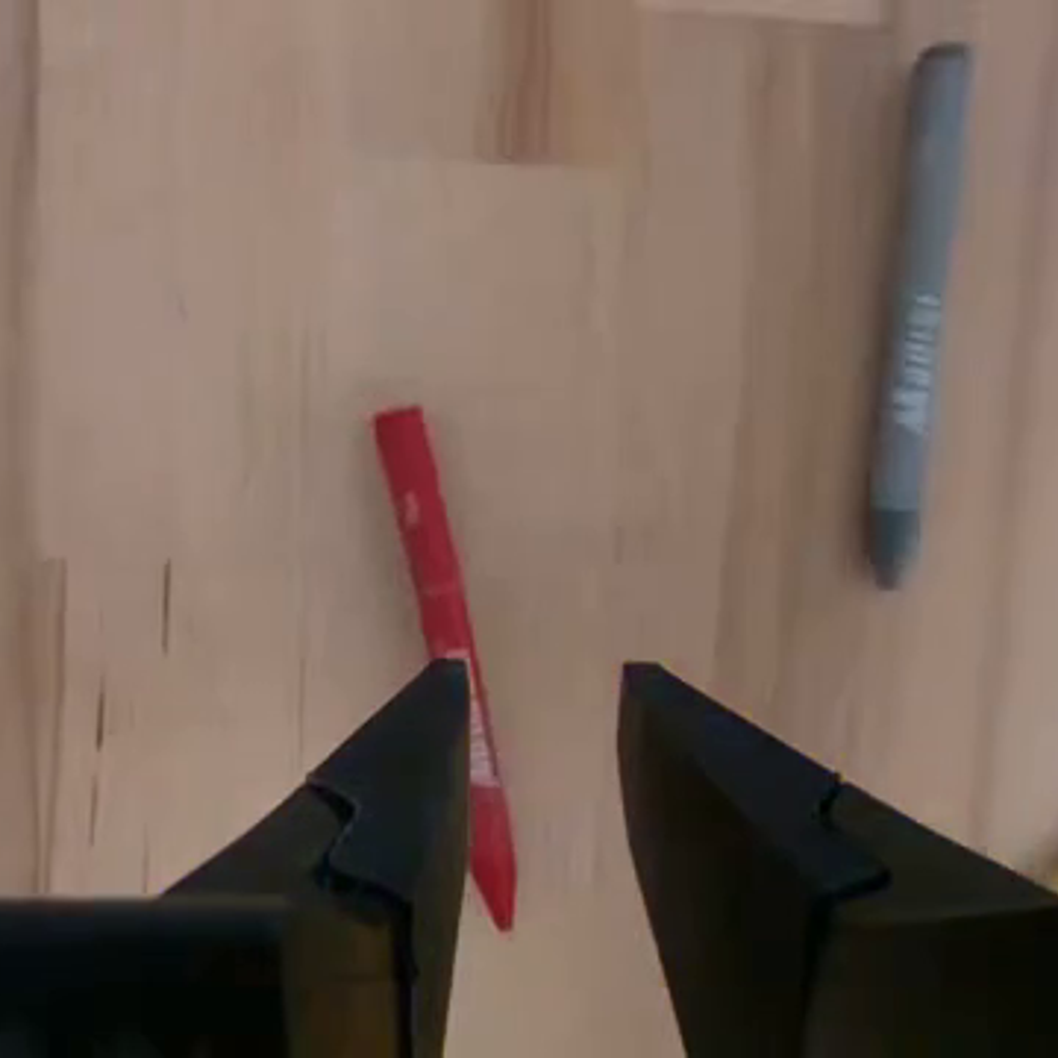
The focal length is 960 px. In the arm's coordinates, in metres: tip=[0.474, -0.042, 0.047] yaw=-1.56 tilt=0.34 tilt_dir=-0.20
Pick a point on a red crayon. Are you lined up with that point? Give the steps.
Red crayon: pixel (436, 568)
Spot straight below the gripper: (509, 640)
Offset right in the image ~ -0.012 m
Offset up in the image ~ 0.012 m
Image right, in the arm's axes = (cos(yaw), sin(yaw)) = (cos(-1.56), sin(-1.56)) = (0.011, -1.000)
Image up, in the arm's axes = (-sin(yaw), cos(yaw)) = (1.000, 0.011)
Move = offset right * image right + offset up * image up = -0.012 * (0.011, -1.000) + 0.012 * (1.000, 0.011) = (0.012, 0.012) m
Goal = tip + move = (0.474, -0.042) + (0.012, 0.012) = (0.486, -0.030) m
Length of the move = sqrt(0.012**2 + 0.012**2) = 0.017 m
Lined up (within 0.02 m)? 0.017 < 0.02, so yes
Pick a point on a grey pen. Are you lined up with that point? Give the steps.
Grey pen: pixel (912, 310)
Spot straight below the gripper: (509, 640)
Offset right in the image ~ 0.067 m
Offset up in the image ~ 0.055 m
Image right, in the arm's axes = (cos(yaw), sin(yaw)) = (cos(-1.56), sin(-1.56)) = (0.011, -1.000)
Image up, in the arm's axes = (-sin(yaw), cos(yaw)) = (1.000, 0.011)
Move = offset right * image right + offset up * image up = 0.067 * (0.011, -1.000) + 0.055 * (1.000, 0.011) = (0.056, -0.066) m
Goal = tip + move = (0.474, -0.042) + (0.056, -0.066) = (0.530, -0.108) m
Length of the move = sqrt(0.056**2 + (-0.066)**2) = 0.087 m
Lined up (within 0.02 m)? 0.087 >= 0.02, so no
